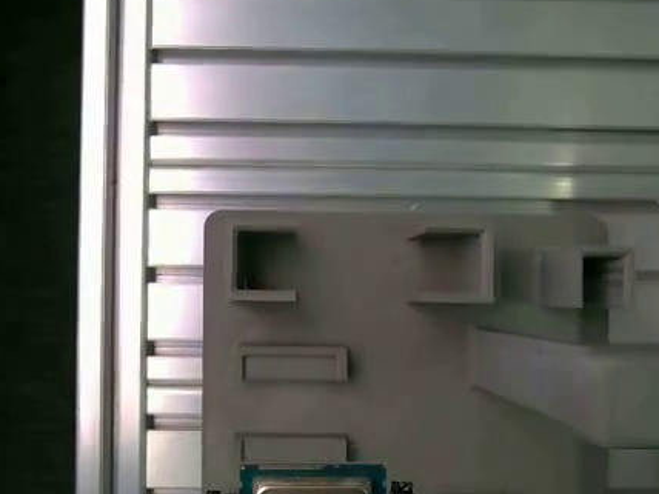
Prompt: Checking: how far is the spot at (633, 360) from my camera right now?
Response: 0.194 m

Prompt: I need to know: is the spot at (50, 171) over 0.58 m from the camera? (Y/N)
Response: Y

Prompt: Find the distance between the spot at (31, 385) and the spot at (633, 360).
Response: 1.161 m

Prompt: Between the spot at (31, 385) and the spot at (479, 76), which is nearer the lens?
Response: the spot at (479, 76)

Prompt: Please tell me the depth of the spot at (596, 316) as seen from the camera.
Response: 0.339 m

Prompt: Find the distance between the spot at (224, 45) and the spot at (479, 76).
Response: 0.142 m

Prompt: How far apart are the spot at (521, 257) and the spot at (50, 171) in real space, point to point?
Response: 1.049 m

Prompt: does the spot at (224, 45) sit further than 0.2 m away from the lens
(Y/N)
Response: Y

